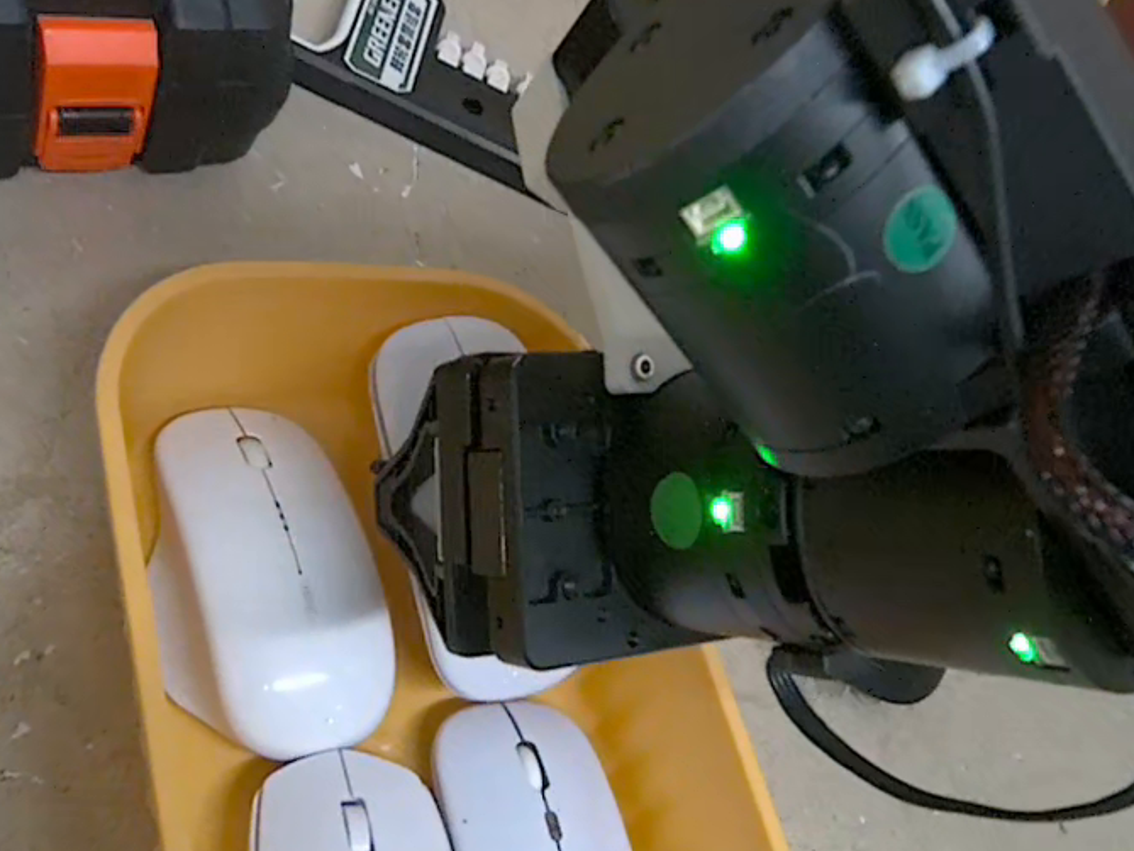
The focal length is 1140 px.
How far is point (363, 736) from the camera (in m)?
0.332
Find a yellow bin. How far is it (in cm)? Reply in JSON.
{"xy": [260, 334], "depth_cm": 35.2}
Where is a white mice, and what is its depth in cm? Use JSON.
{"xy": [270, 609], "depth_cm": 31.9}
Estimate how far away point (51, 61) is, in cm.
34.9
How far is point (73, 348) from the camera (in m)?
0.374
